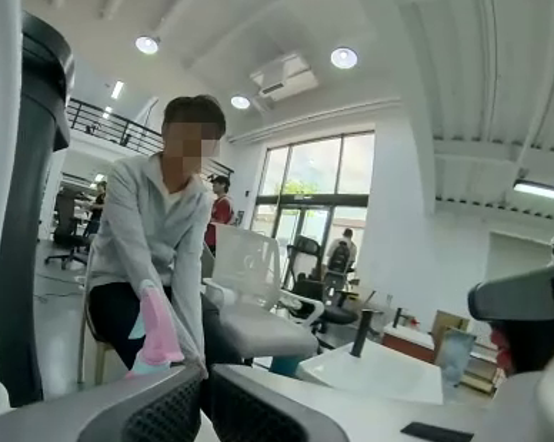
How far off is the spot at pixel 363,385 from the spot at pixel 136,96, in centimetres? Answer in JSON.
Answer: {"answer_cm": 685.1}
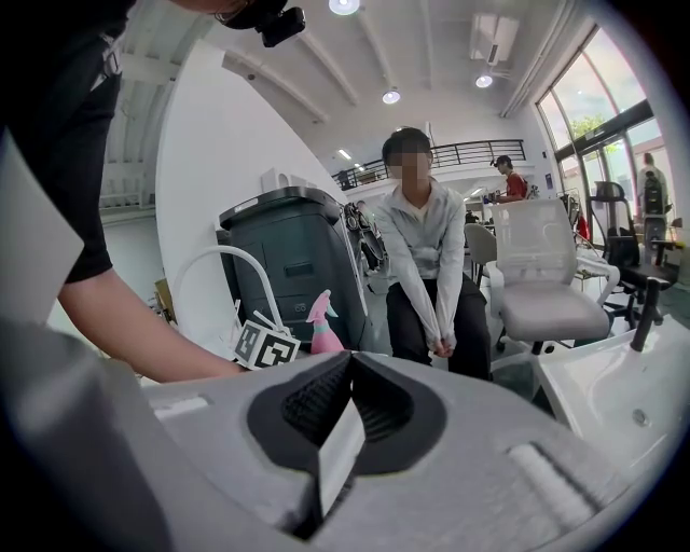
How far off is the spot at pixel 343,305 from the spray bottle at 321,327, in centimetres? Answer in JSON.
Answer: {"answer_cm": 39.4}
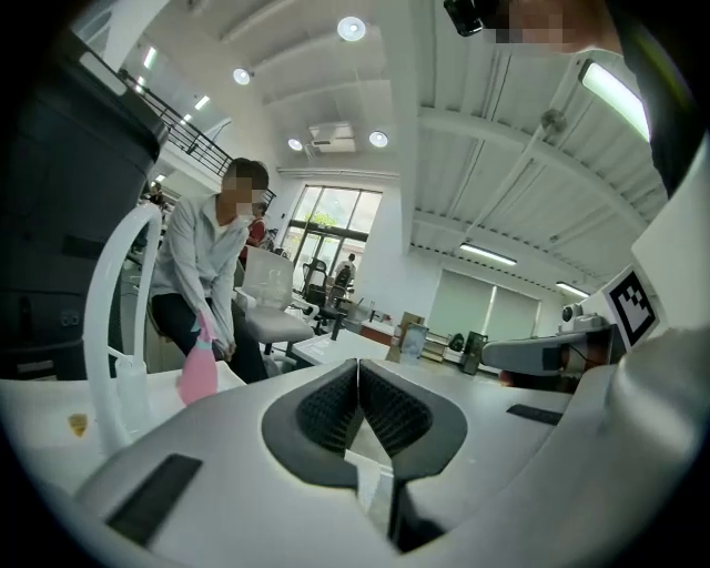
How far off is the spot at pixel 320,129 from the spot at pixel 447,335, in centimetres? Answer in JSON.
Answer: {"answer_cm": 743.3}
